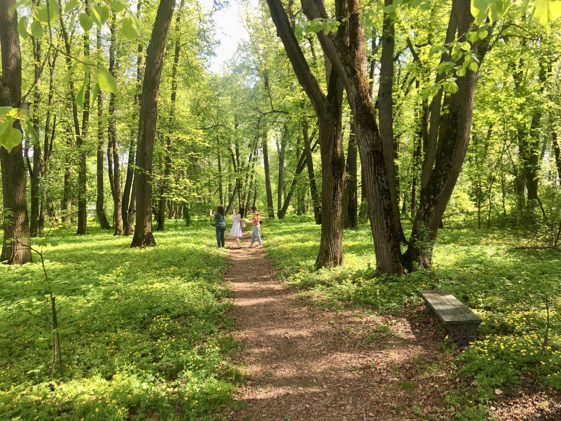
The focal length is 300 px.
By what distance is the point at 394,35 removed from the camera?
1017cm

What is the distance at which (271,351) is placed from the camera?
4605 millimetres

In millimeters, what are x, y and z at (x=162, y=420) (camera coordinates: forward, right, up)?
(2977, -1188, -2103)

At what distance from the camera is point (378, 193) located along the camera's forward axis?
657cm

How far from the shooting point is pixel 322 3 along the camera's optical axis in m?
6.93

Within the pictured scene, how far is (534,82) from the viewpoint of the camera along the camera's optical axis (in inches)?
591

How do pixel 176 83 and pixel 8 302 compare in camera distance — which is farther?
pixel 176 83

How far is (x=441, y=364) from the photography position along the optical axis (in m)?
3.80

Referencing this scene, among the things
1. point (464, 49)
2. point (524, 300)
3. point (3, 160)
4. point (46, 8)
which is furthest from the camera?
point (3, 160)

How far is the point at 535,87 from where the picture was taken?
568 inches

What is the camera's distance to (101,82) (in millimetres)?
1418

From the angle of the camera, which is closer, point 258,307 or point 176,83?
point 258,307

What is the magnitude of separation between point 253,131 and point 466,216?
13.4m

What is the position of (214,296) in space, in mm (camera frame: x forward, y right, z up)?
(6465, -1432, -1883)

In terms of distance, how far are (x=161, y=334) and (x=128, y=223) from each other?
1327cm

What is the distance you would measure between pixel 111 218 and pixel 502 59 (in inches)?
1163

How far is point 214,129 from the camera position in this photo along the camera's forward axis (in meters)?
21.0

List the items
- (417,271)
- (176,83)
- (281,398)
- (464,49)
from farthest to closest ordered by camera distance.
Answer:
(176,83)
(417,271)
(281,398)
(464,49)

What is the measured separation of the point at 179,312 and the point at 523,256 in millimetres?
9137

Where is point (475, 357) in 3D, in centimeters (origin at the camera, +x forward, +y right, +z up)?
(358, 236, -177)

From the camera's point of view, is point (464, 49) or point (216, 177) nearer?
point (464, 49)

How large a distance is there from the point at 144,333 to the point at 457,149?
22.0 ft

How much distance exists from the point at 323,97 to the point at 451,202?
47.6 feet
